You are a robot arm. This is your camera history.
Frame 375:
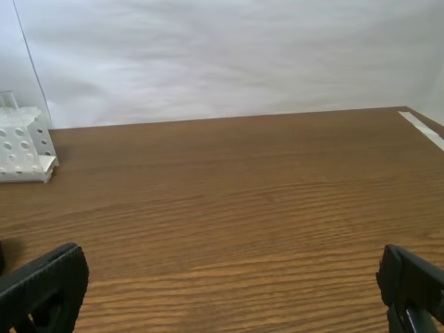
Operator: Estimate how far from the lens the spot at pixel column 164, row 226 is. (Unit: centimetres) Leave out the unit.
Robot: 36.1
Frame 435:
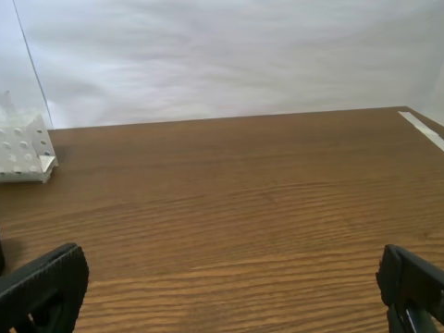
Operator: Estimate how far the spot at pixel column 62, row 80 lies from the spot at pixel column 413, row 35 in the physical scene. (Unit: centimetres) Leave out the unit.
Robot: 69.8
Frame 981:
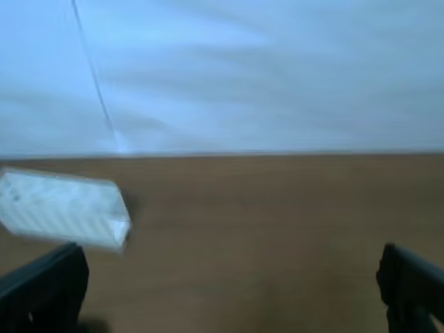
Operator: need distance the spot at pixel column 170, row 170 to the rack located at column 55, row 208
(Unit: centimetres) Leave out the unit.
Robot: 20.6
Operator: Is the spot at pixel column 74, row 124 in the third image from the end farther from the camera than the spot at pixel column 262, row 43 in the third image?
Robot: Yes.
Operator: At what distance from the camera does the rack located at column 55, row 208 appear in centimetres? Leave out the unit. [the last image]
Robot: 43.3
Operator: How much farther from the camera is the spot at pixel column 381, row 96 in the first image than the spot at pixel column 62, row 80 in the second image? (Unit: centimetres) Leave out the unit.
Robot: 12.8
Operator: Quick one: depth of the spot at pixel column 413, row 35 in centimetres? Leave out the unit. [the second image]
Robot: 61.3
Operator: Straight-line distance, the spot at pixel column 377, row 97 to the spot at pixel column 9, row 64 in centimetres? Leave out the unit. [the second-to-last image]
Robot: 73.5
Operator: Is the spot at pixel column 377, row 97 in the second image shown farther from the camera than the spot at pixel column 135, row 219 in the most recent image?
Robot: Yes.
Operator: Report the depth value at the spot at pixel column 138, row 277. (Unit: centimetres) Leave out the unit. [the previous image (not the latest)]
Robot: 30.0
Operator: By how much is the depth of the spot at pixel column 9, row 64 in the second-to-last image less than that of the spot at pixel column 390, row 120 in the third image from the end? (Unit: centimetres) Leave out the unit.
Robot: 11.1
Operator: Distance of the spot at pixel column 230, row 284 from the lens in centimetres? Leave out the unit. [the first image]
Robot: 29.2
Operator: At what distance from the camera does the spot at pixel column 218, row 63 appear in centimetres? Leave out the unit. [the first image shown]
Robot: 57.9
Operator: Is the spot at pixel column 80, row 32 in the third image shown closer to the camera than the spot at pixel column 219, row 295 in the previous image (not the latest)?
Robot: No.
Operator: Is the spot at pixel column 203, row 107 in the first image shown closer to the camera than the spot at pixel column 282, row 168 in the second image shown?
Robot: No.
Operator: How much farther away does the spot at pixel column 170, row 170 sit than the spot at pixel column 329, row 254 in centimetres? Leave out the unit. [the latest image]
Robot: 12.9
